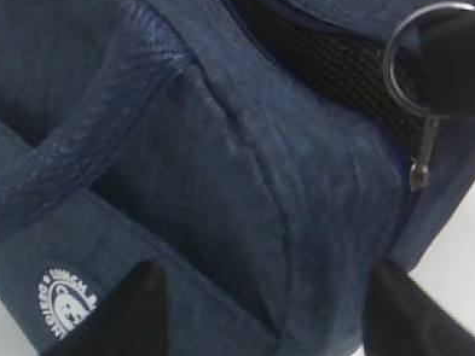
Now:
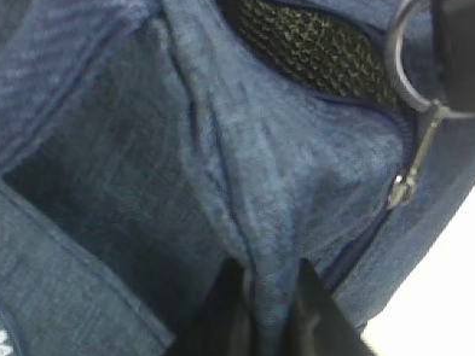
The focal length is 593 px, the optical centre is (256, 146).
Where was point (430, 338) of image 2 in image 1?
[454, 315]
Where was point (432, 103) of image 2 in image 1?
[424, 107]
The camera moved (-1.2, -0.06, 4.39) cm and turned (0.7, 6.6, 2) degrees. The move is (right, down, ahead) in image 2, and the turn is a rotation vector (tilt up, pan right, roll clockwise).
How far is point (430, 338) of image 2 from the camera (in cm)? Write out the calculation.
Same point in image 1: (454, 315)
Lens distortion: small
Without the rotation = (454, 315) rotated by (-0.7, -6.6, -2) degrees = (387, 312)
Shift in x = 387 - 430 = -43 px
Pixels from centre = 387 - 256 = 131 px
Depth = (focal length · move right - pixels from centre · move ahead) / shift = (593 · (-1.2) - 131 · 4.39) / (-43) = (-711.6 - 575.09) / (-43) = -1286.69 / (-43) = 29.9 cm
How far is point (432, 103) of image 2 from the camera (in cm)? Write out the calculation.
Same point in image 1: (424, 107)
Lens distortion: small
Without the rotation = (424, 107) rotated by (-0.7, -6.6, -2) degrees = (351, 111)
Shift in x = 351 - 432 = -81 px
Pixels from centre = 351 - 256 = 95 px
Depth = (focal length · move right - pixels from centre · move ahead) / shift = (593 · (-1.2) - 95 · 4.39) / (-81) = (-711.6 - 417.05) / (-81) = -1128.65 / (-81) = 13.9 cm
